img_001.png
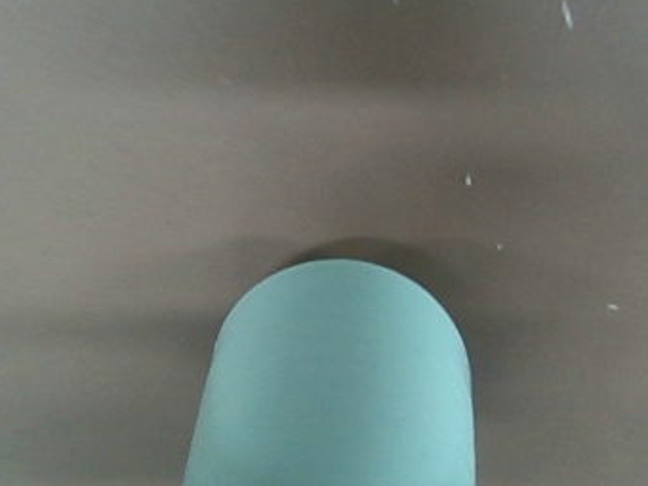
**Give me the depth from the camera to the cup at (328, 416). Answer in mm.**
147 millimetres

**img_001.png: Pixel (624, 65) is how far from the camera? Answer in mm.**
173 millimetres

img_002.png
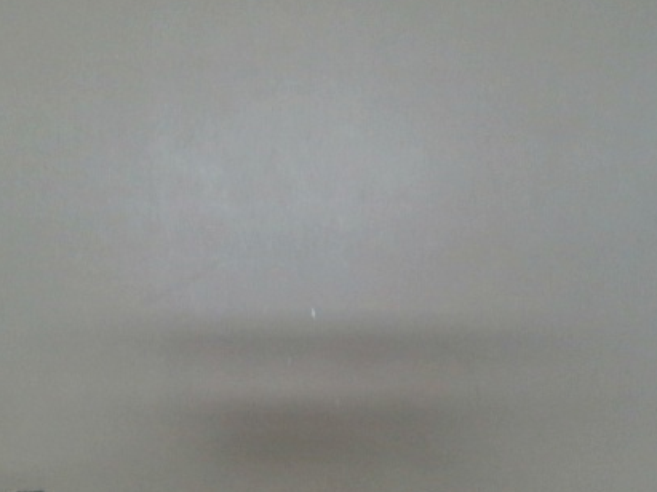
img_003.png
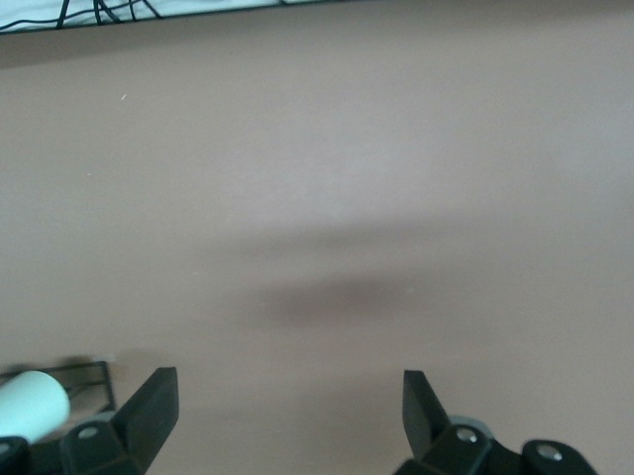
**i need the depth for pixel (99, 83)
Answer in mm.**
491 millimetres

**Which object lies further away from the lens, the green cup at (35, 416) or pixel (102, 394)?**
pixel (102, 394)

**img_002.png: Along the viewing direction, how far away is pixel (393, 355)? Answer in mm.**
536 millimetres

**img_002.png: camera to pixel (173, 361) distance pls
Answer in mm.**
523 millimetres

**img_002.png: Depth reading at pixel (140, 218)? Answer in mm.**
521 millimetres

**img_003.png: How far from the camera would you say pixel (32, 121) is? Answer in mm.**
497 millimetres

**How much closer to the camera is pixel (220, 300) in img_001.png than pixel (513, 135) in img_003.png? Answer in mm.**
279 millimetres

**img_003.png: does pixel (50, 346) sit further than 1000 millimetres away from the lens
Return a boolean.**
false

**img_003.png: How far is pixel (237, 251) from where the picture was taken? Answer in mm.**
510 millimetres

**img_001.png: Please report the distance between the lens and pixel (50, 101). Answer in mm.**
190 millimetres

